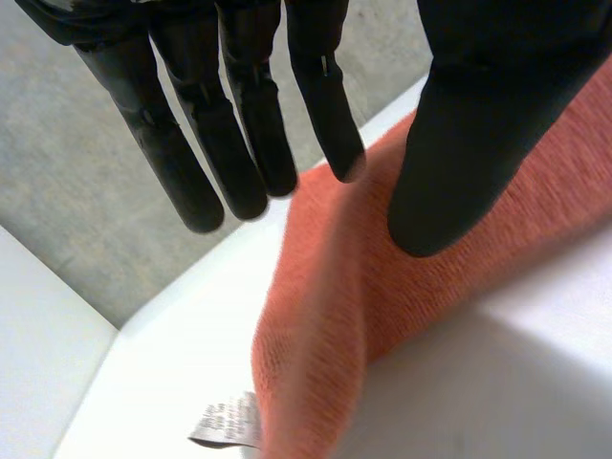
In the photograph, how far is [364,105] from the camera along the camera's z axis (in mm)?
673

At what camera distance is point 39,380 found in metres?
0.417

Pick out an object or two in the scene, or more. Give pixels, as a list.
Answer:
- white label (225, 420)
- towel (325, 316)

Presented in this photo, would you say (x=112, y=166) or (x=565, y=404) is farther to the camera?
(x=112, y=166)

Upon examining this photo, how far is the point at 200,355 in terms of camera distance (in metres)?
0.321

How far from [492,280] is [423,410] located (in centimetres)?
6.9

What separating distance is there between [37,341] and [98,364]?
8.9cm

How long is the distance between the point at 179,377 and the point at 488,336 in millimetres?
257

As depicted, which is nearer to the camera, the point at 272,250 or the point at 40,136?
the point at 272,250

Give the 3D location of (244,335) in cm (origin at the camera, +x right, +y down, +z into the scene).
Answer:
(-5.0, 8.1, 29.7)

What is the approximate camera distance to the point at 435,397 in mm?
146

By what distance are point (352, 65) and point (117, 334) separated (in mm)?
605

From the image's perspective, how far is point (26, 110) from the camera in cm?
55.0

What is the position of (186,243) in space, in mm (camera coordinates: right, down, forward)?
(-207, 18, 647)

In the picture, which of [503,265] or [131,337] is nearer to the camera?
[503,265]

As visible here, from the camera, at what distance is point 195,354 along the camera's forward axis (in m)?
0.331

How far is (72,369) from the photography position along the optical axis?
471 millimetres

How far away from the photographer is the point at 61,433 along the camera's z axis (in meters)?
0.386
